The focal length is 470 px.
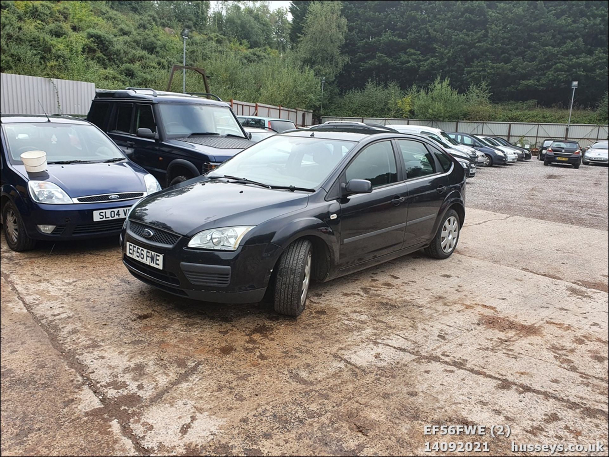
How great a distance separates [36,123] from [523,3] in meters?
12.7

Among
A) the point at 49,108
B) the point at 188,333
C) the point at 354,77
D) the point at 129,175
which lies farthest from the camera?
the point at 354,77

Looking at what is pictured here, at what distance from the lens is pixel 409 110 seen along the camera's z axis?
4800cm

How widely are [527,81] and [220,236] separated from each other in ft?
114

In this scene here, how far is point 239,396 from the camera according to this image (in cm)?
265

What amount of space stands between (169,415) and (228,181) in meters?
2.40

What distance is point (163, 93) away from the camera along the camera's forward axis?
8016mm

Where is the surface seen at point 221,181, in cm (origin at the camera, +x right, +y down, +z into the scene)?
(-79, -45, 440)

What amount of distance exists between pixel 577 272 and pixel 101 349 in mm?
5210

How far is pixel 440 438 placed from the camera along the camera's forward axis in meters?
2.41

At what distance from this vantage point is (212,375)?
2844 millimetres

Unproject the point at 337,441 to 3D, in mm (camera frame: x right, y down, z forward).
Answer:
(167, 1064, 2322)

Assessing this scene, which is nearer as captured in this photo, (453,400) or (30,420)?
(30,420)

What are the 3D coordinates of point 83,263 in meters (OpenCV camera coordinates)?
(-2.26, 0.35, 4.76)

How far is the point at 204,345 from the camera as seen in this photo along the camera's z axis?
3.22 m

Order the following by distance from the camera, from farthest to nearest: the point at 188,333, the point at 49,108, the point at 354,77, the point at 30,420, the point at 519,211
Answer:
the point at 354,77, the point at 49,108, the point at 519,211, the point at 188,333, the point at 30,420

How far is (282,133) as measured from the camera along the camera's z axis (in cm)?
527

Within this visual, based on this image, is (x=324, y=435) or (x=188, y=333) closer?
(x=324, y=435)

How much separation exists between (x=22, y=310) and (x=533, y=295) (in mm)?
4534

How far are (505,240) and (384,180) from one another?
328 cm

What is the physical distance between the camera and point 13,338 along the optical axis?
2232 mm

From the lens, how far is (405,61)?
54.0 m

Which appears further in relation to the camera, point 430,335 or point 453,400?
point 430,335
